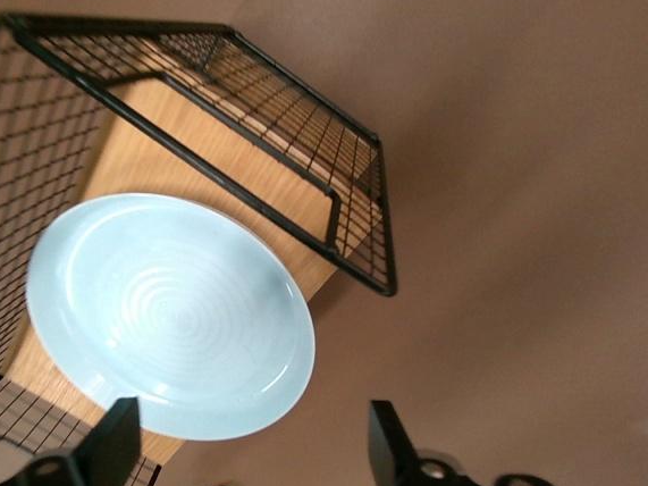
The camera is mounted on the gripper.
Before approaching the plate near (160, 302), the arm must first move seven centimetres to the left and two centimetres up.
The axial distance from the jaws to the plate is twelve centimetres.
